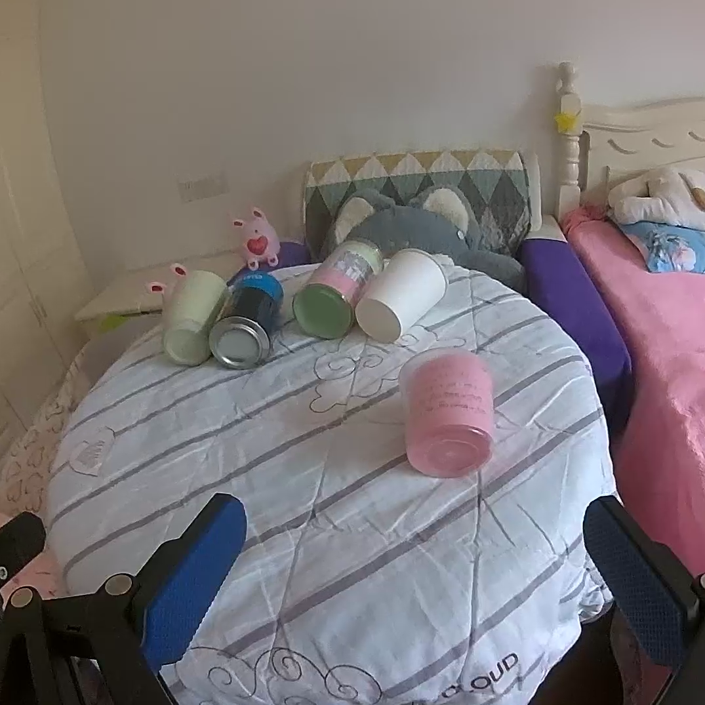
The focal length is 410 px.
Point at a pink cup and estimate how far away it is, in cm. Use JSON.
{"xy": [450, 409], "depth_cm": 24.8}
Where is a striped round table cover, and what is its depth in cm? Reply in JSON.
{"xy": [315, 492], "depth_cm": 26.5}
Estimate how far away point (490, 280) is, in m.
0.504
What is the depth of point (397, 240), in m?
0.983
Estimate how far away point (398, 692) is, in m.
0.170
